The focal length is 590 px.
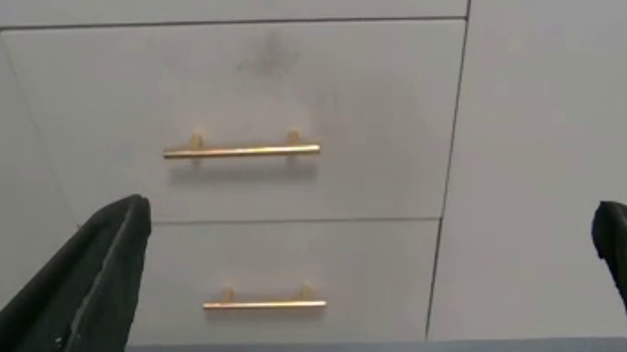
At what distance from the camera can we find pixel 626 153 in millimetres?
530

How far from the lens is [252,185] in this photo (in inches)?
22.21

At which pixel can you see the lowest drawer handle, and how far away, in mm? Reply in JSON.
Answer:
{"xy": [264, 302], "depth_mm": 668}

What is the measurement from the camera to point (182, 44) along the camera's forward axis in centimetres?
47.3

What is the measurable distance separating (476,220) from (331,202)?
0.15 metres

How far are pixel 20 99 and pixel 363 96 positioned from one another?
0.29m

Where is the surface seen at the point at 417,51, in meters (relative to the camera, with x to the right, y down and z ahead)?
(0.082, -0.097, 0.469)

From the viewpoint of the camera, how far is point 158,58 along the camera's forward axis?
0.48 meters

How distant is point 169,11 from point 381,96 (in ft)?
0.58

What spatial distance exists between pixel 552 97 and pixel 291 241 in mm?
285

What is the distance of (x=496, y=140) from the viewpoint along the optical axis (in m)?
0.52

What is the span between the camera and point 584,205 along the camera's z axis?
0.57 m

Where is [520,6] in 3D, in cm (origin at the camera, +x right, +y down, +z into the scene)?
(15.3, -12.5, 44.4)

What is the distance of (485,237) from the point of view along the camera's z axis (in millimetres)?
607

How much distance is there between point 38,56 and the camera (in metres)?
0.49
